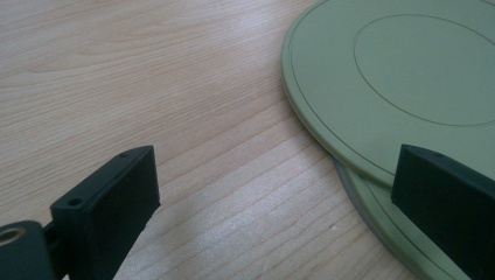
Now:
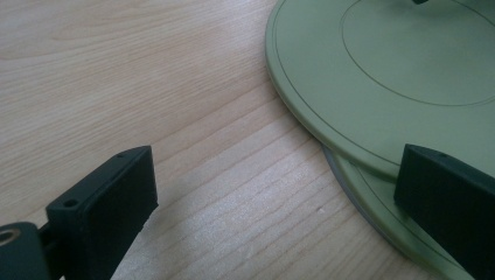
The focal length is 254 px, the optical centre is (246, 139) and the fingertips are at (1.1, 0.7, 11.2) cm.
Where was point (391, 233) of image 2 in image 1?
[398, 248]
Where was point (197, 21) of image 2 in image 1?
[216, 39]
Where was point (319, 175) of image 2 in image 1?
[332, 193]
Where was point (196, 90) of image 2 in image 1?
[215, 106]
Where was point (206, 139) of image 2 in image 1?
[224, 154]
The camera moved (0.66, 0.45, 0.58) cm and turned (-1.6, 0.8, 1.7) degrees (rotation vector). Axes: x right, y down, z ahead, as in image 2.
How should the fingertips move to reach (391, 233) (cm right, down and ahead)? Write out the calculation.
Same point in image 1: (398, 248)
Lens distortion: small
With the camera's turn undone = (398, 248) rotated by (1.6, -0.8, -1.7) degrees = (395, 234)
Shift in x = 395 - 391 = 4 px, too small to triangulate
Depth by eye ≈ 8.8 cm
Right of the camera = (x - centre x) * depth / focal length = (391 - 246) * 8.8 / 254 = 5.0 cm
Down from the camera = (y - centre y) * depth / focal length = (233 - 139) * 8.8 / 254 = 3.3 cm
From the fingertips = (right, down, depth) - fingertips = (5.0, 3.3, 8.8) - (1.1, 0.7, 11.2) = (3.9, 2.6, -2.4) cm
If I closed now, would that point be between the fingertips? maybe
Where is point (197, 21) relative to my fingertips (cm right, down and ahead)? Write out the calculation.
Same point in image 1: (216, 39)
Lens distortion: small
With the camera's turn undone = (216, 39) rotated by (1.6, -0.8, -1.7) degrees = (209, 32)
Shift in x = 209 - 197 = 12 px
Pixels from centre = 209 - 246 = -37 px
Depth = (focal length * move right - pixels from centre * move ahead) / shift = (254 * 0.66 - (-37) * 0.58) / 12 = (167.64 - (-21.46)) / 12 = 189.1 / 12 = 15.8 cm
Right of the camera = (x - centre x) * depth / focal length = (197 - 246) * 15.8 / 254 = -3.0 cm
Down from the camera = (y - centre y) * depth / focal length = (21 - 139) * 15.8 / 254 = -7.3 cm
From the fingertips = (right, down, depth) - fingertips = (-3.0, -7.3, 15.8) - (1.1, 0.7, 11.2) = (-4.1, -8.0, 4.6) cm
If I closed now, would that point be between the fingertips? no
